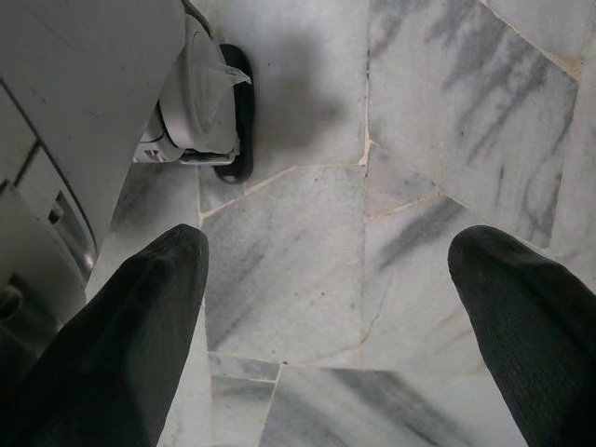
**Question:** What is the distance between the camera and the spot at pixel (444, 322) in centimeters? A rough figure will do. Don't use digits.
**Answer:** Sixty-nine centimetres

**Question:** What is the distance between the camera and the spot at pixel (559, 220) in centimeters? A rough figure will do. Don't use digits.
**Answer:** Sixty-three centimetres

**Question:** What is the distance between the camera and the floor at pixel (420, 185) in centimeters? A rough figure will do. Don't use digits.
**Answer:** Sixty-one centimetres

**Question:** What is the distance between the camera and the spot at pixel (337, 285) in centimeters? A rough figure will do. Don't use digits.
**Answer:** Sixty-six centimetres

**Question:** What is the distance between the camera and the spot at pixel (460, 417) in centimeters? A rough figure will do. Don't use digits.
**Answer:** Seventy-six centimetres

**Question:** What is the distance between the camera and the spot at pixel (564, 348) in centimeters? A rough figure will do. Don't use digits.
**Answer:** Six centimetres

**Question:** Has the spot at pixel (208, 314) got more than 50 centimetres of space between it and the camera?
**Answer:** Yep

